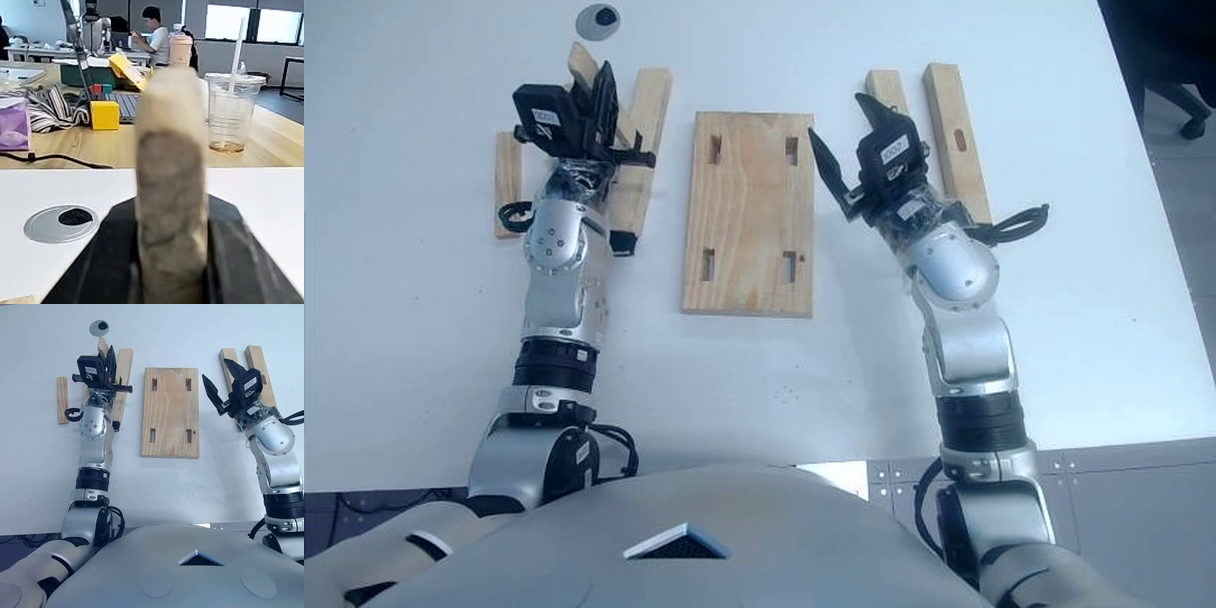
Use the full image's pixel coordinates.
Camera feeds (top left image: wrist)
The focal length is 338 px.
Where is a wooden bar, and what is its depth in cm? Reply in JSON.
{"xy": [173, 168], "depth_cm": 5.7}
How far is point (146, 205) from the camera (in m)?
0.06
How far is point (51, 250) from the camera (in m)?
0.21
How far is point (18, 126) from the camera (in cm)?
41.3
